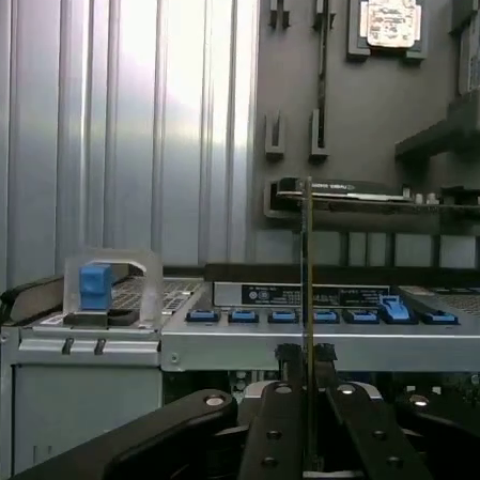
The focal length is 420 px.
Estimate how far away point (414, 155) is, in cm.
33.4
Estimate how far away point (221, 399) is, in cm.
10.1
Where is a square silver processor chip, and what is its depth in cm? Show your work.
Position in the image: (393, 14)
Endpoints: (367, 19), (417, 21)
Apparent size = sqrt((417 - 367)^2 + (21 - 19)^2) = 50 px
Physical size ≈ 4.1 cm
Depth = focal length * physical size / apparent size = 420 * 4.1 / 50 = 34.4 cm
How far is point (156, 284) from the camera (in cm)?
21.5
